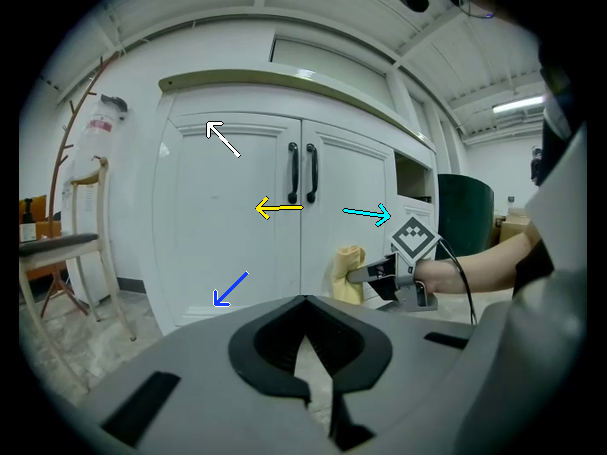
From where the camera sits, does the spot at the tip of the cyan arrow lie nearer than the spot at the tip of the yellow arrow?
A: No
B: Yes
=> A: No
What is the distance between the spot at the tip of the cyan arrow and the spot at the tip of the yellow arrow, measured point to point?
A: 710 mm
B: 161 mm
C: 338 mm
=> C: 338 mm
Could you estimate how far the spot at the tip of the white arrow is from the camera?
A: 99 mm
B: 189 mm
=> B: 189 mm
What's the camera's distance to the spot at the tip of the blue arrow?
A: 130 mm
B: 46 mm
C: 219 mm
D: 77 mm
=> C: 219 mm
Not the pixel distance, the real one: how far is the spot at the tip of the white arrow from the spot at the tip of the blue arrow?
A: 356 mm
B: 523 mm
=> A: 356 mm
